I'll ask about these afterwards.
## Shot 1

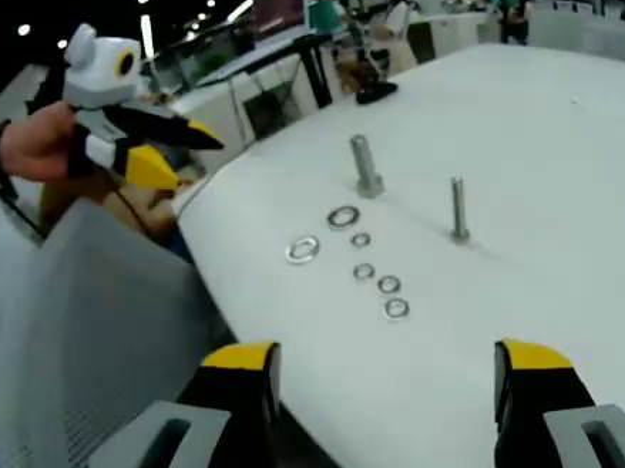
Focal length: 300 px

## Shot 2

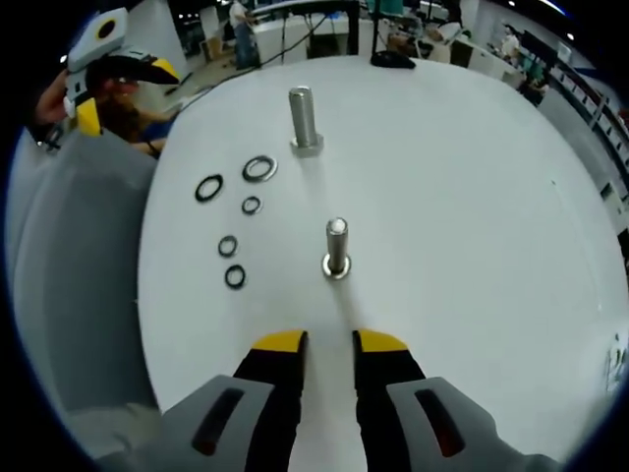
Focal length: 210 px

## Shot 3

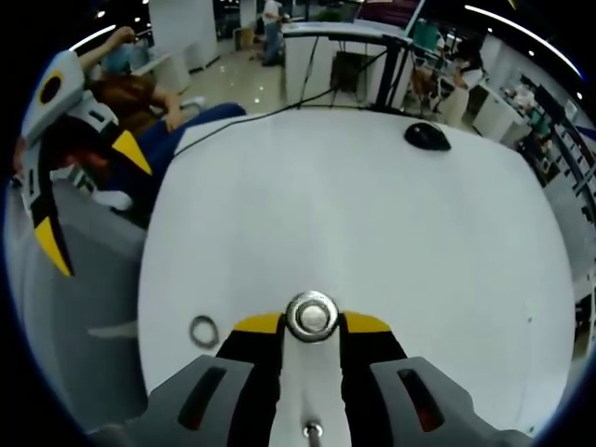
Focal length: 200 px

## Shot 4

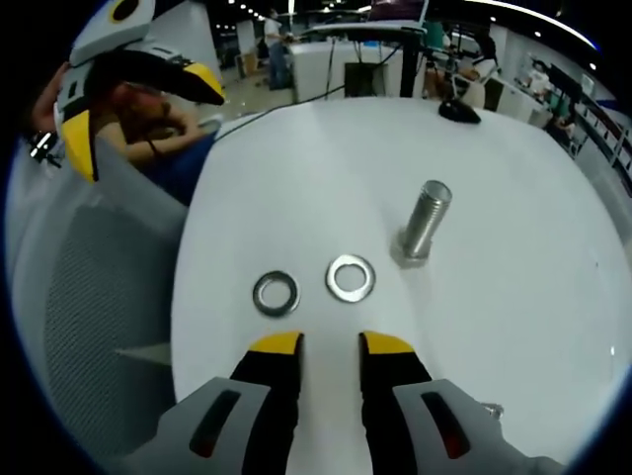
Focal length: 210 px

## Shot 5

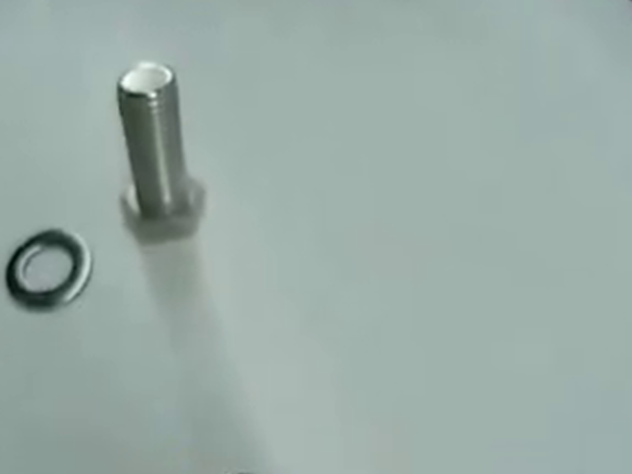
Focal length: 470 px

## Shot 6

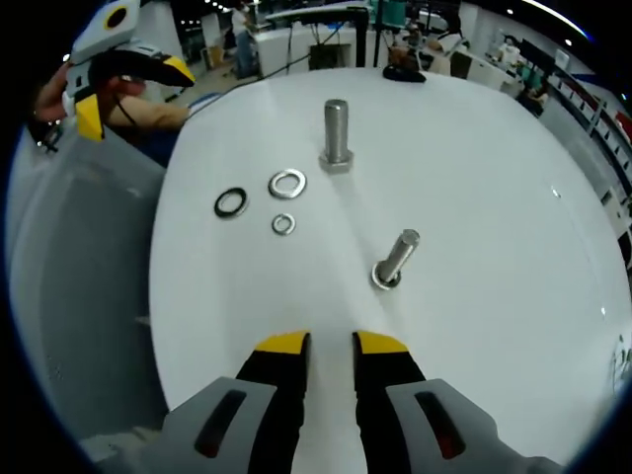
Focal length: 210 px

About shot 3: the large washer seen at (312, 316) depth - 12.5 centimetres
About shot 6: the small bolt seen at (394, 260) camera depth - 10.1 centimetres
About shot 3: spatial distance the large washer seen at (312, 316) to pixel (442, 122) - 198.3 centimetres
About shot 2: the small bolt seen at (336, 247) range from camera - 9.9 centimetres
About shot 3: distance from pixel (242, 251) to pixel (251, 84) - 285.1 centimetres
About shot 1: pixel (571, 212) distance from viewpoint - 19.7 centimetres
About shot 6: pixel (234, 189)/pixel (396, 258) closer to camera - Pixel (396, 258)
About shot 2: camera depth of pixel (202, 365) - 11.5 centimetres
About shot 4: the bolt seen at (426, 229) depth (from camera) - 11.9 centimetres
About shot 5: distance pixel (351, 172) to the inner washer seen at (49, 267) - 13.6 centimetres
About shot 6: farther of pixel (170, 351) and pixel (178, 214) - Pixel (178, 214)
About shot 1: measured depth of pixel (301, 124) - 61.5 centimetres
